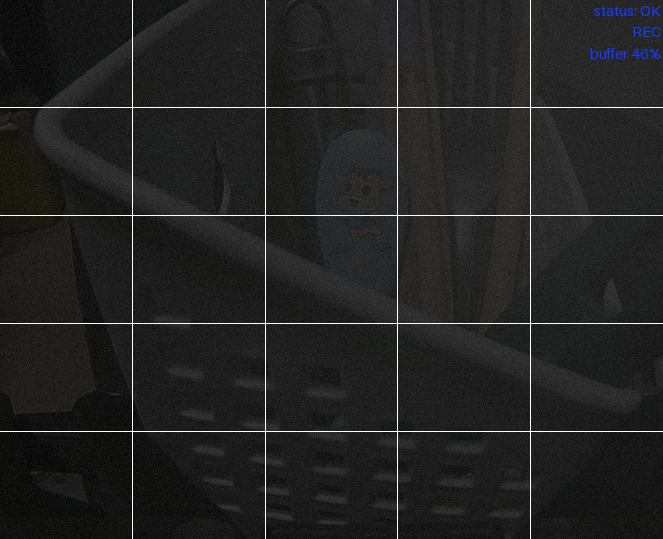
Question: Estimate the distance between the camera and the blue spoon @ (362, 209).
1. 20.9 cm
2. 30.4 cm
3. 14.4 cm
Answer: 3

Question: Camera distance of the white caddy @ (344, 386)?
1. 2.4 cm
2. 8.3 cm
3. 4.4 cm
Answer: 2

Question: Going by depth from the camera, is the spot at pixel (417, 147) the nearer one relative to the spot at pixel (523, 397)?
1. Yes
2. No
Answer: 2

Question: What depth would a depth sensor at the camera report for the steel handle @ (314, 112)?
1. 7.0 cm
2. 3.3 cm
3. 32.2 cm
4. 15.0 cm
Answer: 4

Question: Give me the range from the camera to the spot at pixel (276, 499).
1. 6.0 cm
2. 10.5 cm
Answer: 2

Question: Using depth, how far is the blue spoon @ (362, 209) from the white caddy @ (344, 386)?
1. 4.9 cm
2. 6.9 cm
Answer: 2

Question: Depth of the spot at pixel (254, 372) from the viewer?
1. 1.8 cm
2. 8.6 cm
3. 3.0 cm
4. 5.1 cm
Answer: 2

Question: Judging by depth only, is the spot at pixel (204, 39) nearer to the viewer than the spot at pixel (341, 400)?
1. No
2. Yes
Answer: 1

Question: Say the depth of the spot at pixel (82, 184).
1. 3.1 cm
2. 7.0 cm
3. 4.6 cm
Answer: 2

